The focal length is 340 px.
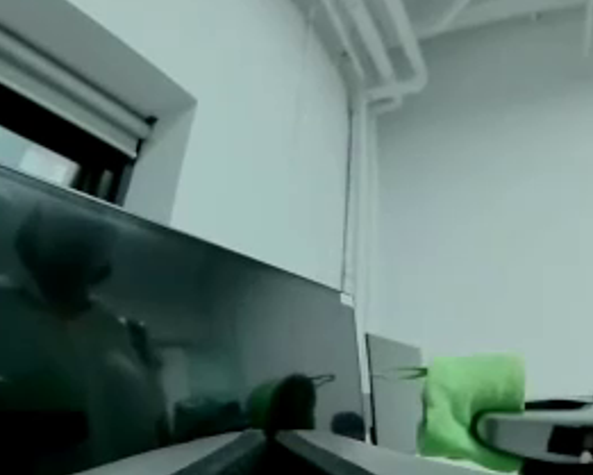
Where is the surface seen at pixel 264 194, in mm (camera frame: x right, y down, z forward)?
(-104, -144, 1130)

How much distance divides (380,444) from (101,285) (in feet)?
2.54

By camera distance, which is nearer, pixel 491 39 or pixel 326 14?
pixel 326 14

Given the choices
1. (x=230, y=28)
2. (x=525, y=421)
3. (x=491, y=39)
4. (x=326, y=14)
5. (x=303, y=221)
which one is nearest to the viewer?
(x=525, y=421)

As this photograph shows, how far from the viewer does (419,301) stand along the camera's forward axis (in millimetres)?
1704

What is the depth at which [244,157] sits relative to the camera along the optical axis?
1.05 metres

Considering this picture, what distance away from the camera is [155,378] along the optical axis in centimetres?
16.6

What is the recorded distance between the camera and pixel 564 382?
49.75 inches

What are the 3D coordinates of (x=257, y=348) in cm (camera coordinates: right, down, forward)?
(-2.7, 7.9, 23.4)

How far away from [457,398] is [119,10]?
0.96 m

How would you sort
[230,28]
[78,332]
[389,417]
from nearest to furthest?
[78,332] < [389,417] < [230,28]

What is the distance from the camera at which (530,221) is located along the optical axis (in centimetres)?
159.3

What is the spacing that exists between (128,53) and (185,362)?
31.93 inches

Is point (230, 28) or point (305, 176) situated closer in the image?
point (230, 28)

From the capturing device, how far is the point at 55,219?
5.87 inches

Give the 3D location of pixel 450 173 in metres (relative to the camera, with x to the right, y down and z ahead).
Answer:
(0.875, -0.365, 1.879)

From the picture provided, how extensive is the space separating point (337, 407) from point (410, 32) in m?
1.91

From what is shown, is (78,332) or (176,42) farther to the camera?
(176,42)

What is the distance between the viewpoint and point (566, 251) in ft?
4.79

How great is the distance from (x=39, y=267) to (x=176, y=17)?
0.97m

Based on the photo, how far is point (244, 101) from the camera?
108.5cm

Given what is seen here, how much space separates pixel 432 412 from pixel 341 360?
9.9 cm

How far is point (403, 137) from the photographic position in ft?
6.85
